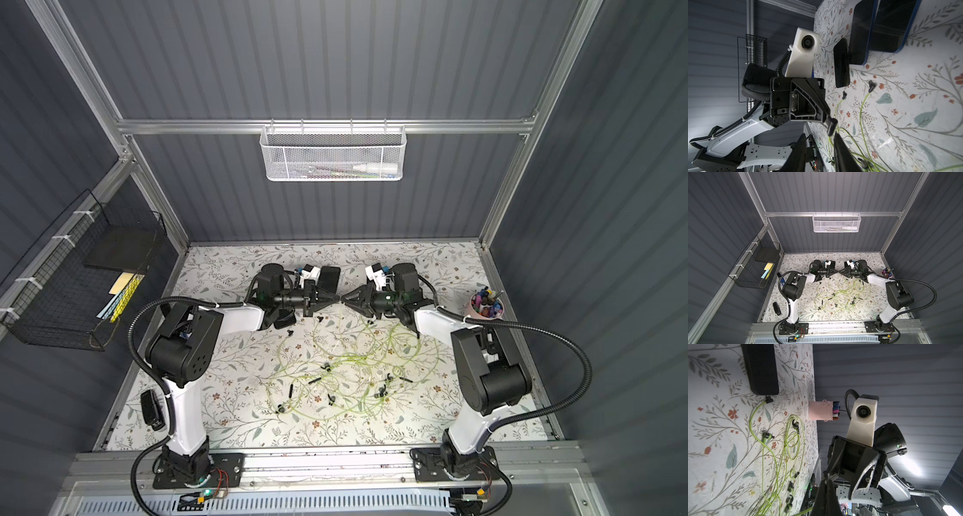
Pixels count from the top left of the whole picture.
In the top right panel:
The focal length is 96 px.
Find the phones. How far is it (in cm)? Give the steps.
Pixel: (842, 64)
Edge pixels: (840, 40), (843, 87)
Apparent span = sqrt((843 - 840)**2 + (87 - 40)**2) = 47 px
Physical span ~ 14.5 cm
Depth = focal length * physical span / apparent span = 96 * 14.5 / 47 = 29.6 cm
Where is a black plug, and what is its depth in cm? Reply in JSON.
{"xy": [831, 124], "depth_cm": 9.5}
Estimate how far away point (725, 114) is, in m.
0.589
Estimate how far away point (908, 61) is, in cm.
15.5
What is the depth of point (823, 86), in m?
0.201
